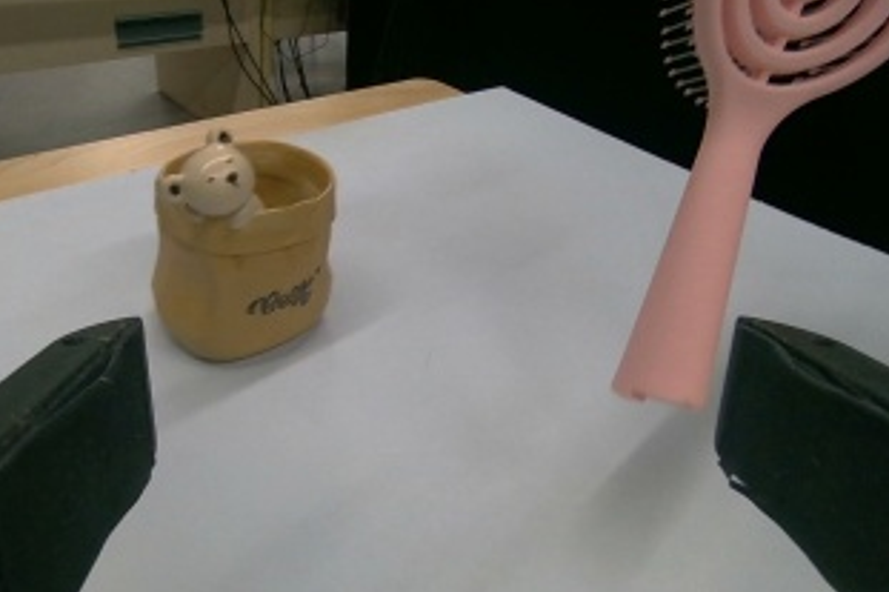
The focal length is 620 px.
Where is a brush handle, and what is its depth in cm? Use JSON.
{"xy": [687, 290], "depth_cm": 20.4}
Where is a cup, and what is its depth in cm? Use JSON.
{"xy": [250, 264], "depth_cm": 25.8}
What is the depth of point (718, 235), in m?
0.203
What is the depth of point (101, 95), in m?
2.016
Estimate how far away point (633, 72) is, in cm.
86.5
